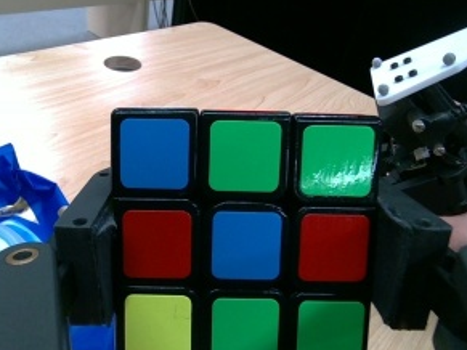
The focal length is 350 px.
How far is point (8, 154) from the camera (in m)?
0.234
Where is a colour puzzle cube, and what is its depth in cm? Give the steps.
Position in the image: (246, 185)
Edge pixels: (119, 235), (372, 242)
Apparent span = √((372 − 119)² + (242 − 235)²) = 253 px
Physical span ≈ 6.1 cm
Depth = focal length × physical span ÷ apparent span = 350 × 6.1 ÷ 253 = 8.4 cm
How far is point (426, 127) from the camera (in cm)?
19.6
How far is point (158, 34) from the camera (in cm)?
56.0
